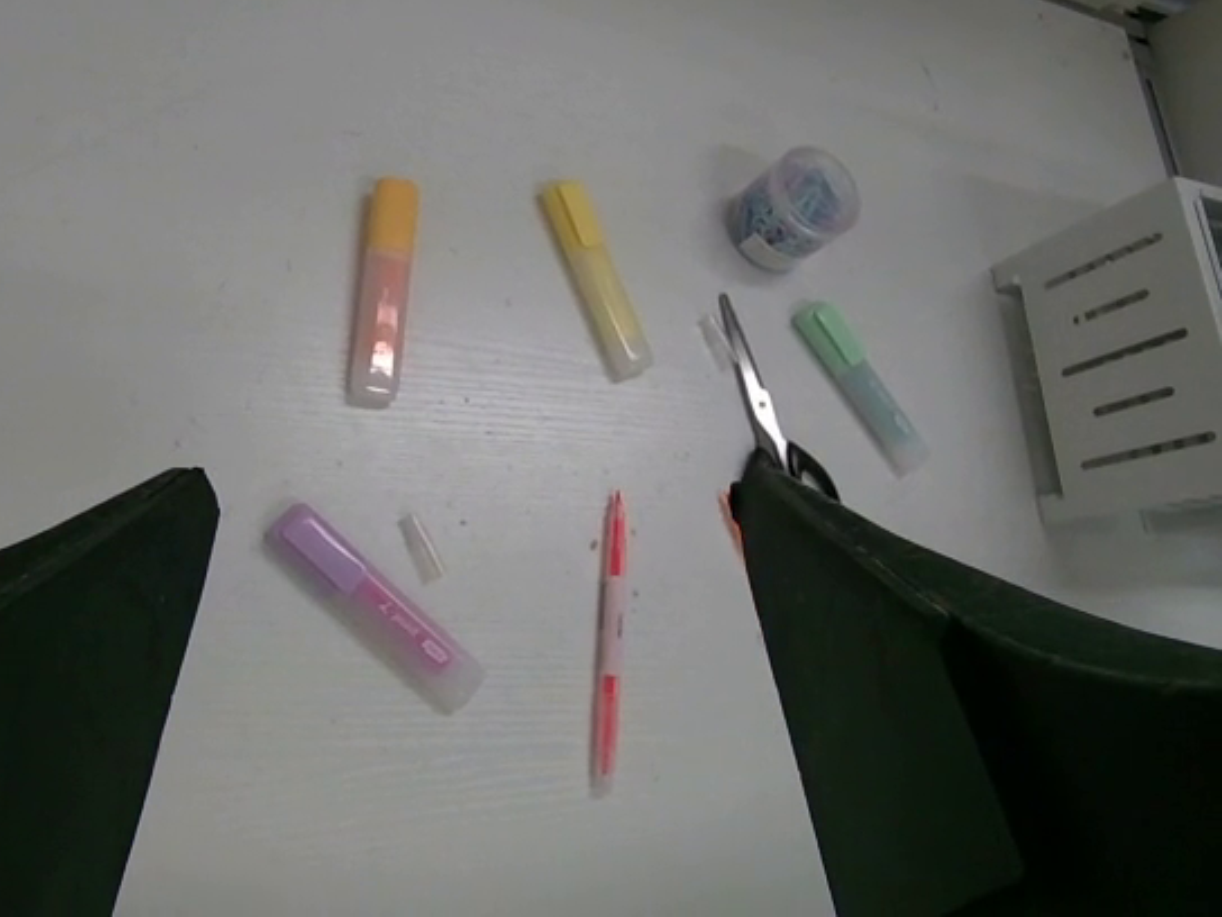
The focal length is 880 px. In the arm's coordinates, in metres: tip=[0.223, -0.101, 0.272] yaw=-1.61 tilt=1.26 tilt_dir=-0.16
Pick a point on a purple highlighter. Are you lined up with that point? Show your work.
Purple highlighter: pixel (360, 592)
Where the gripper would land if it went straight down: (289, 625)
Offset right in the picture: about 0.028 m
Offset up in the picture: about 0.014 m
Picture right, in the arm's axes = (cos(yaw), sin(yaw)) = (cos(-1.61), sin(-1.61)) = (-0.039, -0.999)
Picture up, in the arm's axes = (-sin(yaw), cos(yaw)) = (0.999, -0.039)
Move = offset right * picture right + offset up * picture up = 0.028 * (-0.039, -0.999) + 0.014 * (0.999, -0.039) = (0.013, -0.029) m
New position = tip + move = (0.223, -0.101) + (0.013, -0.029) = (0.236, -0.130) m
Length of the move = sqrt(0.013^2 + (-0.029)^2) = 0.032 m
Lined up (within 0.02 m)? 0.032 >= 0.02, so no
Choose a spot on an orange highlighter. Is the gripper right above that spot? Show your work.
Orange highlighter: pixel (376, 360)
Where the gripper would land if it went straight down: (289, 625)
Offset right in the picture: about 0.030 m
Offset up in the picture: about 0.124 m
Picture right, in the arm's axes = (cos(yaw), sin(yaw)) = (cos(-1.61), sin(-1.61)) = (-0.039, -0.999)
Picture up, in the arm's axes = (-sin(yaw), cos(yaw)) = (0.999, -0.039)
Move = offset right * picture right + offset up * picture up = 0.030 * (-0.039, -0.999) + 0.124 * (0.999, -0.039) = (0.123, -0.035) m
New position = tip + move = (0.223, -0.101) + (0.123, -0.035) = (0.346, -0.136) m
Length of the move = sqrt(0.123^2 + (-0.035)^2) = 0.128 m
Lined up (within 0.02 m)? 0.128 >= 0.02, so no
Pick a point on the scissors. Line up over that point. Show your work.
Scissors: pixel (769, 439)
Where the gripper would land if it went straight down: (289, 625)
Offset right in the picture: about 0.261 m
Offset up in the picture: about 0.109 m
Picture right, in the arm's axes = (cos(yaw), sin(yaw)) = (cos(-1.61), sin(-1.61)) = (-0.039, -0.999)
Picture up, in the arm's axes = (-sin(yaw), cos(yaw)) = (0.999, -0.039)
Move = offset right * picture right + offset up * picture up = 0.261 * (-0.039, -0.999) + 0.109 * (0.999, -0.039) = (0.099, -0.265) m
New position = tip + move = (0.223, -0.101) + (0.099, -0.265) = (0.322, -0.366) m
Length of the move = sqrt(0.099^2 + (-0.265)^2) = 0.283 m
Lined up to begin with (within 0.02 m)? 0.283 >= 0.02, so no
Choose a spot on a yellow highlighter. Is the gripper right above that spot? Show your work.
Yellow highlighter: pixel (564, 198)
Where the gripper would land if it went straight down: (289, 625)
Offset right in the picture: about 0.131 m
Offset up in the picture: about 0.232 m
Picture right, in the arm's axes = (cos(yaw), sin(yaw)) = (cos(-1.61), sin(-1.61)) = (-0.039, -0.999)
Picture up, in the arm's axes = (-sin(yaw), cos(yaw)) = (0.999, -0.039)
Move = offset right * picture right + offset up * picture up = 0.131 * (-0.039, -0.999) + 0.232 * (0.999, -0.039) = (0.227, -0.140) m
New position = tip + move = (0.223, -0.101) + (0.227, -0.140) = (0.450, -0.241) m
Length of the move = sqrt(0.227^2 + (-0.140)^2) = 0.267 m
Lined up (within 0.02 m)? 0.267 >= 0.02, so no
